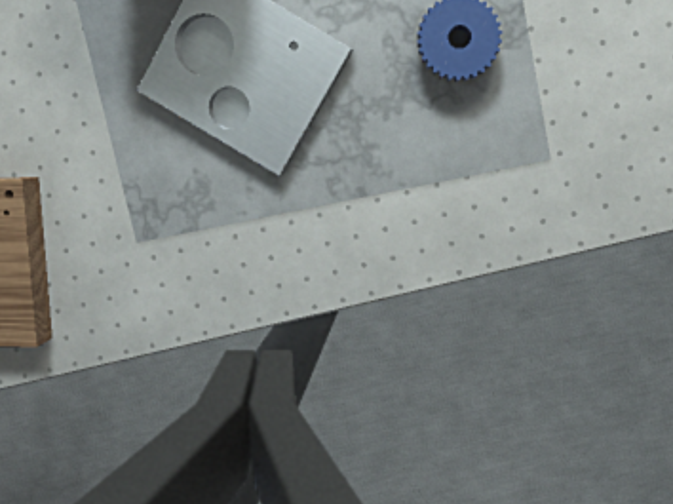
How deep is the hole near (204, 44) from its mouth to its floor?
0.4 inches
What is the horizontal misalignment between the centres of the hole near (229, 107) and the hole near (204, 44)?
1.9 inches
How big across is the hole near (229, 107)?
1.2 inches
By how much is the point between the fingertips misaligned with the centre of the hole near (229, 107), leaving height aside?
4.8 inches
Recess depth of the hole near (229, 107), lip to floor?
0.4 inches
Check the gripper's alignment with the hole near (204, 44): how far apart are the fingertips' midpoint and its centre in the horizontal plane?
6.4 inches
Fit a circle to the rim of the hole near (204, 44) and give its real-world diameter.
1.7 inches
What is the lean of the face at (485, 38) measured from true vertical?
90°
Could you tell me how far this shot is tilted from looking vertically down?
13°
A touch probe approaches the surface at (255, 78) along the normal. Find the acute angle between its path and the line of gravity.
0°
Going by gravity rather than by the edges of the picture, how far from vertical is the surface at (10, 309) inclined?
90°
